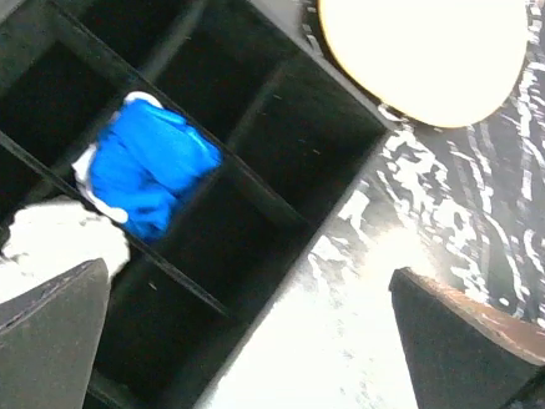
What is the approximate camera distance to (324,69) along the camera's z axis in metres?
0.338

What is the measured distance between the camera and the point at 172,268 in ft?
1.020

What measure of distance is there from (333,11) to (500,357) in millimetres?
371

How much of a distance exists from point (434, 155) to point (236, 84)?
192 mm

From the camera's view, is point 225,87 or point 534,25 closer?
point 225,87

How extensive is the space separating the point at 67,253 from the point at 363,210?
9.53 inches

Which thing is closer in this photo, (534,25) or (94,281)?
(94,281)

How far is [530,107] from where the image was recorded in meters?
0.486

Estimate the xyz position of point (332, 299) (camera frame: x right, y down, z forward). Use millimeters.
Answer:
(49, 79, 404)

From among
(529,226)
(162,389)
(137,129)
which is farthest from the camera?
(529,226)

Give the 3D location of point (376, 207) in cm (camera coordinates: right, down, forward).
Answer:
(8.9, 0.3, 42.4)

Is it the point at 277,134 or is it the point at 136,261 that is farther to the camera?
the point at 277,134

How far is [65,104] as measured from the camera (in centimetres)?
35.1

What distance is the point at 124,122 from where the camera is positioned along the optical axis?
0.310 m

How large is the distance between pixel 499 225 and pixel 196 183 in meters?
0.299

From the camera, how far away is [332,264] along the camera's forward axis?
0.407 metres

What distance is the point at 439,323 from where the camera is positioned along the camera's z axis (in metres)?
0.111

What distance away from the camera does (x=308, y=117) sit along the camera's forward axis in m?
0.399

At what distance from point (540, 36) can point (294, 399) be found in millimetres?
427

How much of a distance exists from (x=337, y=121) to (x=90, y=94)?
0.187 metres

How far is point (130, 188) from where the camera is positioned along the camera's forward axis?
1.029 feet

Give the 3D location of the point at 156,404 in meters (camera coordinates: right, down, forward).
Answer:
(-0.081, 0.139, 0.331)

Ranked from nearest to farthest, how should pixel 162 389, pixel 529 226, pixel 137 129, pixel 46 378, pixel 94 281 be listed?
pixel 46 378 < pixel 94 281 < pixel 137 129 < pixel 162 389 < pixel 529 226
